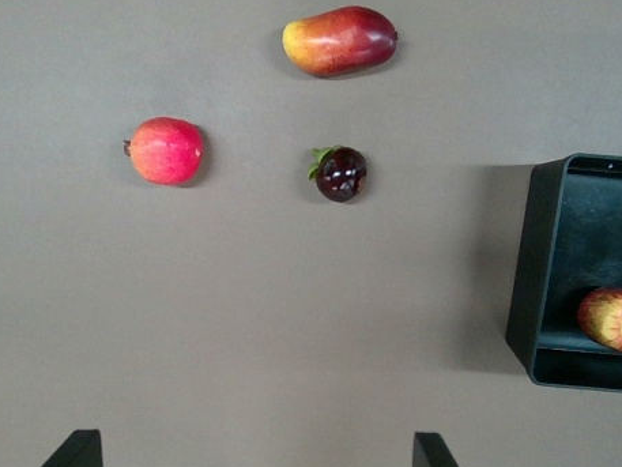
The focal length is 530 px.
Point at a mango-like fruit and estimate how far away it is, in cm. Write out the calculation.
Position in the image: (340, 41)
Edge pixels: (288, 55), (393, 27)
Span in the image = sqrt((393 - 288)^2 + (55 - 27)^2) = 109 px
Actual span ≈ 11.5 cm
Depth = focal length * actual span / span in the image = 530 * 11.5 / 109 = 55.9 cm
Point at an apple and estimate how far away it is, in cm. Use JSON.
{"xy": [618, 319], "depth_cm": 57.6}
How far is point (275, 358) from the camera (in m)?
0.672
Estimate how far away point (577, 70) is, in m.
0.595
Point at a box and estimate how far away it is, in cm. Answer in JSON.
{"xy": [527, 268], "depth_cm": 59.7}
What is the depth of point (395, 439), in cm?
68.2
